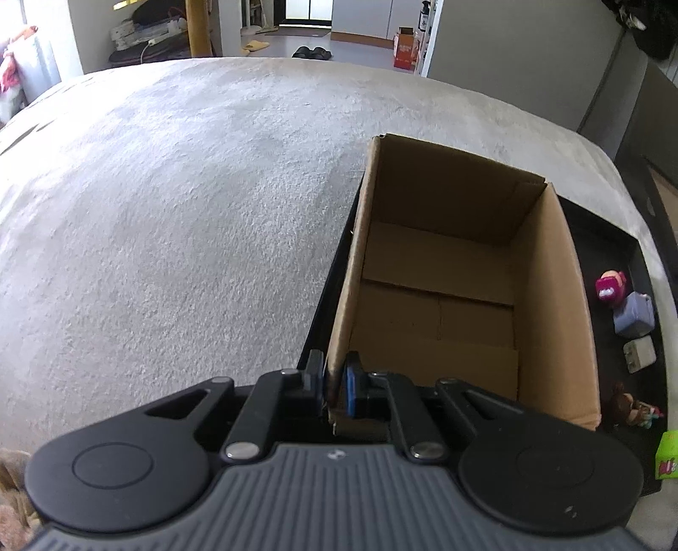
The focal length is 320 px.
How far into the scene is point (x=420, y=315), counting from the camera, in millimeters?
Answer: Maybe 220 mm.
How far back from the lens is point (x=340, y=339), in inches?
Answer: The depth is 5.0 in.
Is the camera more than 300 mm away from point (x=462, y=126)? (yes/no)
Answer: Yes
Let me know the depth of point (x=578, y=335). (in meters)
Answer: It's roughly 0.142 m from the lens.
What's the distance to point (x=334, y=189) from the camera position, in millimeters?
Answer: About 301 mm.
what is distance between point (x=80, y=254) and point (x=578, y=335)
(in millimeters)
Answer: The distance is about 422 mm.
